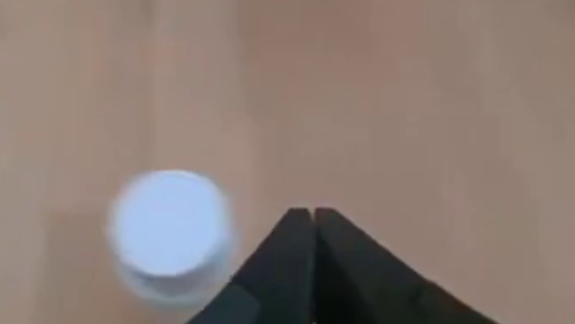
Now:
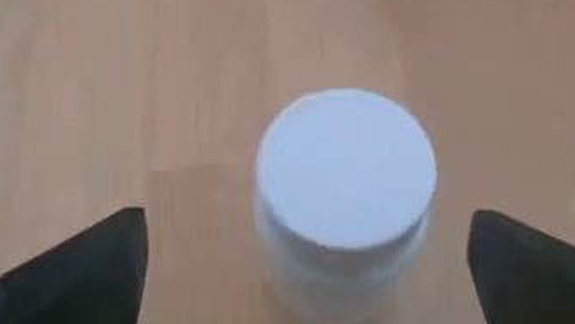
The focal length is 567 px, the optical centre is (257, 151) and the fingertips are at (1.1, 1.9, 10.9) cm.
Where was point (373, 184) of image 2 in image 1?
[184, 234]
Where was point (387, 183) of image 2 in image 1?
[192, 234]
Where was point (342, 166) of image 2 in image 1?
[166, 222]
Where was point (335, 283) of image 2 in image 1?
[161, 299]
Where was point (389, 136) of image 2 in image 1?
[192, 208]
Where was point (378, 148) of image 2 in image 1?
[190, 212]
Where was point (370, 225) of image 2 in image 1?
[180, 261]
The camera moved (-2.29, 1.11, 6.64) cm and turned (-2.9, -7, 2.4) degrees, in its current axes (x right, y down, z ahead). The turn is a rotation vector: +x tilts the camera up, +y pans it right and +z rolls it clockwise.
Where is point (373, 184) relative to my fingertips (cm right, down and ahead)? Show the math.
In image 1: (184, 234)
Lens distortion: small
Without the rotation = (184, 234) rotated by (2.9, 7, -2.4) degrees = (257, 206)
Shift in x = 257 - 373 = -116 px
Pixels from centre = 257 - 257 = 0 px
Depth = (focal length * move right - pixels from centre * move ahead) / shift = (567 * (-2.29) - 0 * 6.64) / (-116) = (-1298.43 - 0) / (-116) = -1298.43 / (-116) = 11.2 cm
Right of the camera = (x - centre x) * depth / focal length = (373 - 257) * 11.2 / 567 = 2.3 cm
Down from the camera = (y - centre y) * depth / focal length = (184 - 151) * 11.2 / 567 = 0.7 cm
Offset = (right, down, depth) - fingertips = (2.3, 0.7, 11.2) - (1.1, 1.9, 10.9) = (1.2, -1.2, 0.3) cm
Between the fingers? maybe
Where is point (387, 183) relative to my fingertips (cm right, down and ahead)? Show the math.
In image 1: (192, 234)
Lens distortion: small
Without the rotation = (192, 234) rotated by (2.9, 7, -2.4) degrees = (265, 206)
Shift in x = 265 - 387 = -122 px
Pixels from centre = 265 - 257 = 8 px
Depth = (focal length * move right - pixels from centre * move ahead) / shift = (567 * (-2.29) - 8 * 6.64) / (-122) = (-1298.43 - 53.12) / (-122) = -1351.55 / (-122) = 11.1 cm
Right of the camera = (x - centre x) * depth / focal length = (387 - 257) * 11.1 / 567 = 2.5 cm
Down from the camera = (y - centre y) * depth / focal length = (183 - 151) * 11.1 / 567 = 0.6 cm
Offset = (right, down, depth) - fingertips = (2.5, 0.6, 11.1) - (1.1, 1.9, 10.9) = (1.4, -1.3, 0.2) cm
Between the fingers? maybe
